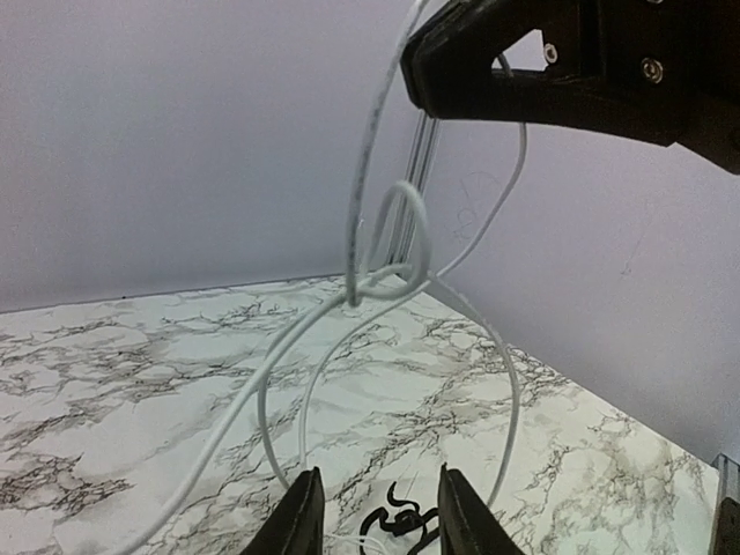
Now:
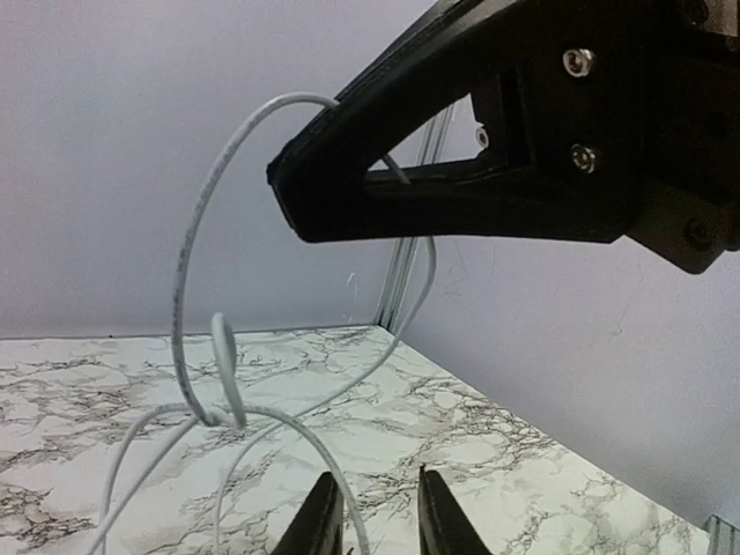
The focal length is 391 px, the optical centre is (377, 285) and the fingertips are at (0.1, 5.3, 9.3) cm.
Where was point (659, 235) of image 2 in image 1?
[707, 142]
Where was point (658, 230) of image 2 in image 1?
[706, 138]
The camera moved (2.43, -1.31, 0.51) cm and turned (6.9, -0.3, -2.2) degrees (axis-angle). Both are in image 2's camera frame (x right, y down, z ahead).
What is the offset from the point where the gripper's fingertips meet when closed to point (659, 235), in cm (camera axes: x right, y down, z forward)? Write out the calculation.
Match in image 1: (707, 142)
Lens distortion: too large to triangulate
Depth by eye ≈ 7.5 cm
Right of the camera ≈ 6.7 cm
Down from the camera ≈ -1.2 cm
From the fingertips = (right, down, depth) − fingertips = (6.7, -1.2, 7.5) − (0.1, 5.3, 9.3) = (6.6, -6.5, -1.8) cm
Between the fingers? no
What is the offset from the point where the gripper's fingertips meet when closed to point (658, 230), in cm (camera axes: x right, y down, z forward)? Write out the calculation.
Match in image 1: (706, 138)
Lens distortion: too large to triangulate
Depth by eye ≈ 7.5 cm
Right of the camera ≈ 6.6 cm
Down from the camera ≈ -1.3 cm
From the fingertips = (right, down, depth) − fingertips = (6.6, -1.3, 7.5) − (0.1, 5.3, 9.3) = (6.5, -6.6, -1.8) cm
Between the fingers? no
